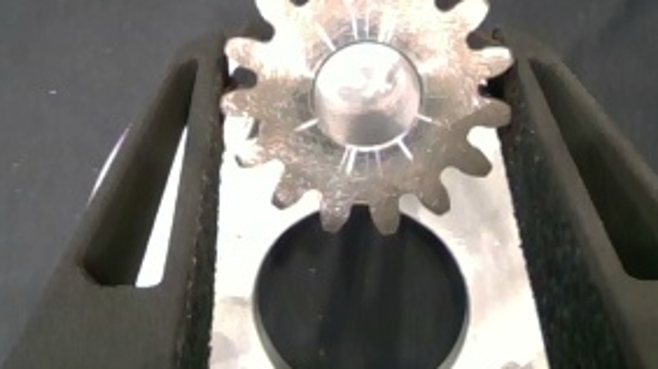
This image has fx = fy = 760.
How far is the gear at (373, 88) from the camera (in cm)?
10.9
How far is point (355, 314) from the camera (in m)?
0.184
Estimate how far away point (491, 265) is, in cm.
17.3
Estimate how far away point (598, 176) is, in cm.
9.5
